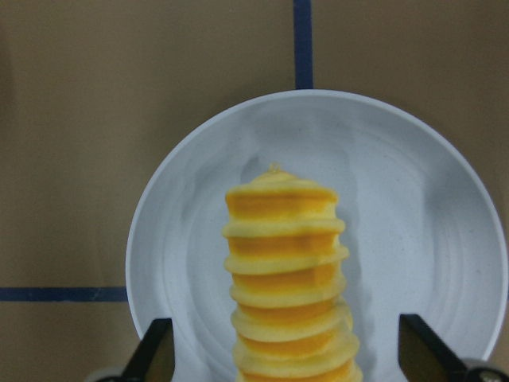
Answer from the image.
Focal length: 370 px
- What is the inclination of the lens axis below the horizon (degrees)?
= 79
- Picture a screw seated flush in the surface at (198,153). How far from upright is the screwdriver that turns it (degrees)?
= 54
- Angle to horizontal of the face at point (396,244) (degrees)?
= 1
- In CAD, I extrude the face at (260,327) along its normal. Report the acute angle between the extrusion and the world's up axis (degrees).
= 23
